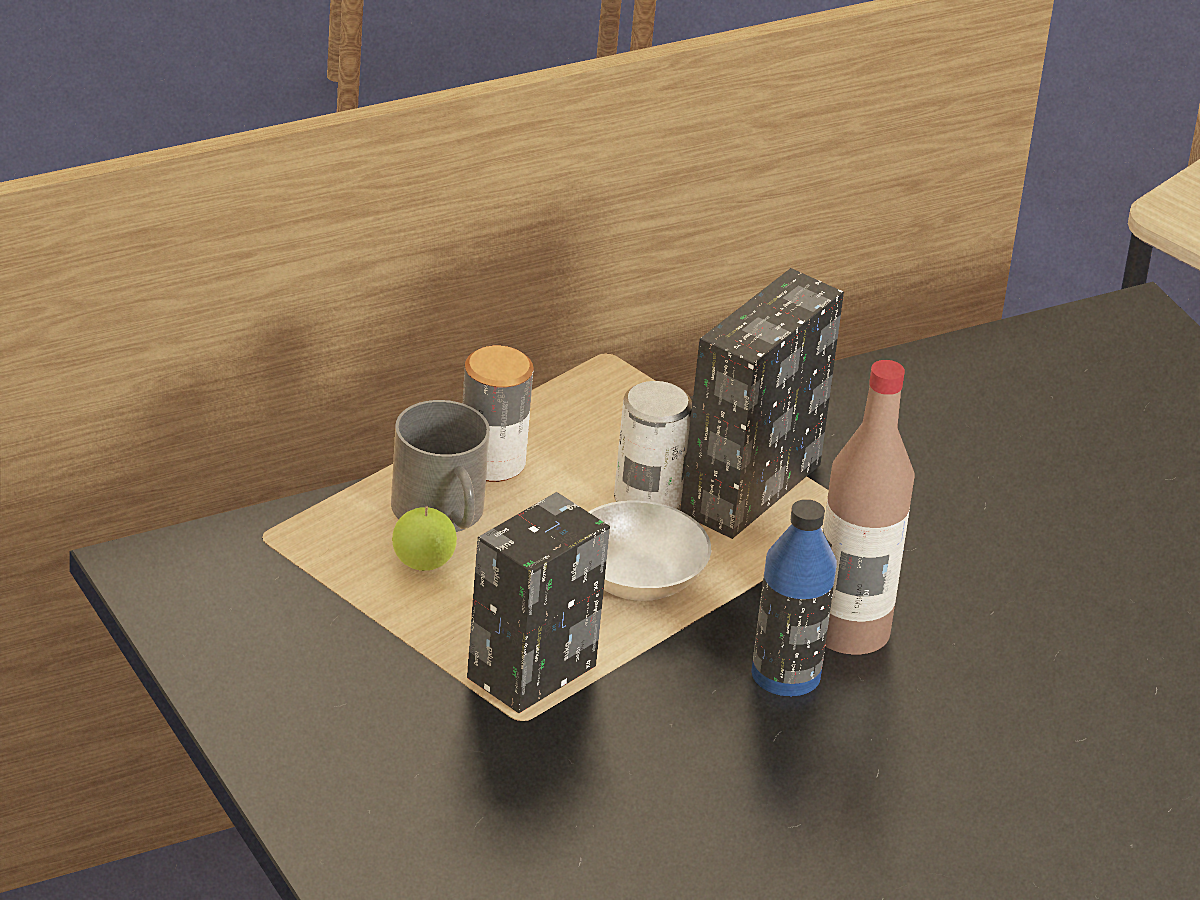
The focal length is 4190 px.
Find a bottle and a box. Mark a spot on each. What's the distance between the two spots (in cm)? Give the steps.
Bottle: at (869, 519), depth ≈ 382.1 cm
Box: at (537, 601), depth ≈ 374.1 cm
Difference in the image plane ≈ 31.0 cm
Depth difference = 382.1 - 374.1 = 8.0 cm
Distance = √(difference in the image plane² + depth difference²) = √(31.0² + 8.0²) = 32.0 cm
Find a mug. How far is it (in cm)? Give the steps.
Pixel: (441, 461)
Edges: (393, 461), (486, 468)
Apparent span = √((486 - 393)² + (468 - 461)²) = 93 px
True span ≈ 8.8 cm
Depth = focal length · true span / apparent span = 4190 · 8.8 / 93 = 396.5 cm
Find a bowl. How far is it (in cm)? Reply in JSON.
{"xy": [651, 549], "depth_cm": 400.6}
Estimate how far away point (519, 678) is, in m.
3.786
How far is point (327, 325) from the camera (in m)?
4.304
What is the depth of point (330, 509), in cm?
402.9
